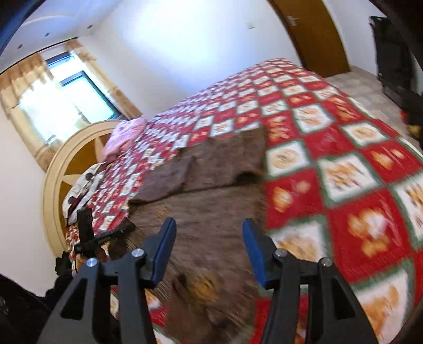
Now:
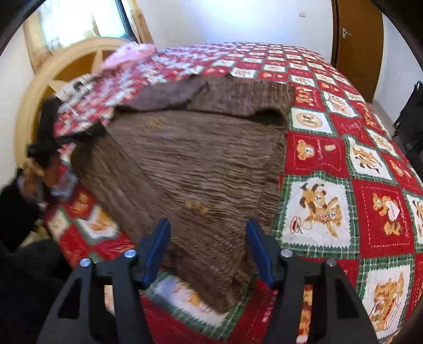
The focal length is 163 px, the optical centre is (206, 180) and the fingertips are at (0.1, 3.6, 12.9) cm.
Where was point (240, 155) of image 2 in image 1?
[231, 227]
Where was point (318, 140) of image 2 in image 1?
[293, 180]
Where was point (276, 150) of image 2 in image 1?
[257, 212]
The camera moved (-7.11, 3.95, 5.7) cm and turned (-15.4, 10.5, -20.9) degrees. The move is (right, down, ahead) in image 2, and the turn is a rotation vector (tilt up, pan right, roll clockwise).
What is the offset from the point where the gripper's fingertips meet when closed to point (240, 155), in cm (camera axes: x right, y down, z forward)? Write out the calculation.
In image 1: (231, 227)
Lens distortion: small
Without the rotation = (231, 227) rotated by (15.4, -10.5, 20.9) degrees = (191, 183)
Shift in x = 191 - 240 = -49 px
Pixels from centre = 191 - 206 = -15 px
Depth = (focal length · move right - pixels from centre · move ahead) / shift = (163 · (-7.11) - (-15) · 5.7) / (-49) = (-1158.93 - (-85.5)) / (-49) = -1073.43 / (-49) = 21.9 cm
Right of the camera ≈ 4.7 cm
Down from the camera ≈ -3.4 cm
Offset = (right, down, depth) - fingertips = (4.7, -3.4, 21.9) - (0.1, 3.6, 12.9) = (4.6, -7.0, 9.0) cm
Between the fingers? no
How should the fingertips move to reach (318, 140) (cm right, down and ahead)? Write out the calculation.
In image 1: (293, 180)
Lens distortion: too large to triangulate
Depth ≈ 20.1 cm
Right of the camera ≈ 17.3 cm
Down from the camera ≈ -6.2 cm
Offset = (right, down, depth) - fingertips = (17.3, -6.2, 20.1) - (0.1, 3.6, 12.9) = (17.2, -9.8, 7.2) cm
Between the fingers? no
